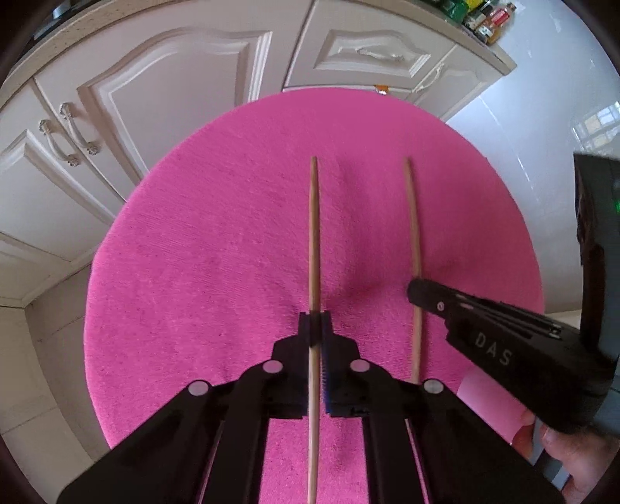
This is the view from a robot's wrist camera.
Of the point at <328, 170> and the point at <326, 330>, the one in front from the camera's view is the point at <326, 330>.
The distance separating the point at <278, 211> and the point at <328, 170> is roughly 5.1 centimeters.
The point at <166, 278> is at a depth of 12.2 centimeters.
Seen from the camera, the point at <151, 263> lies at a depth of 12.1 centimeters.
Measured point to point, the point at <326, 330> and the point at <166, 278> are 9.8 centimeters apart.
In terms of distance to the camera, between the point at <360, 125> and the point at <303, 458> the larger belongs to the point at <360, 125>.
